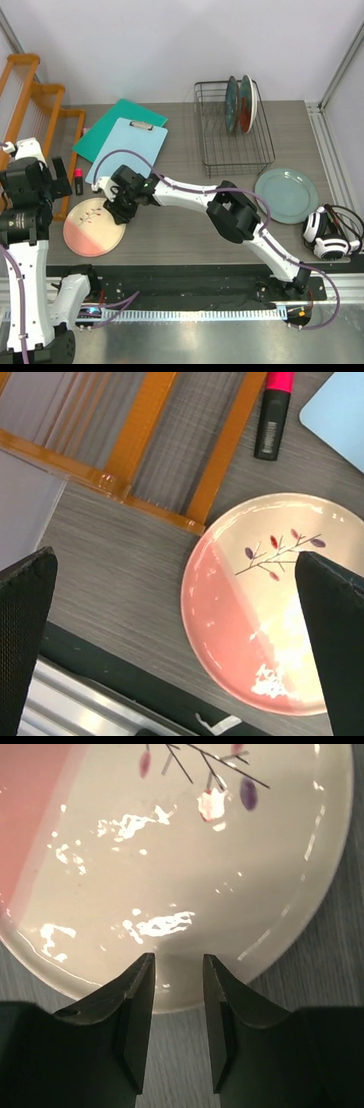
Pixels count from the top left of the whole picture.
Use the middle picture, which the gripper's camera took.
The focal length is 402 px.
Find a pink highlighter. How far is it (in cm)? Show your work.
Position in the image: (272, 410)
Endpoints: (260, 407), (286, 412)
Apparent span = √((286 - 260)² + (412 - 407)²) = 26 px
Real span ≈ 2.7 cm
Depth = focal length × real span / apparent span = 402 × 2.7 / 26 = 41.7 cm
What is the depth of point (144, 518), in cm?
43.4
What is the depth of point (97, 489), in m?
0.29
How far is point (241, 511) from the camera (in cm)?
40.6
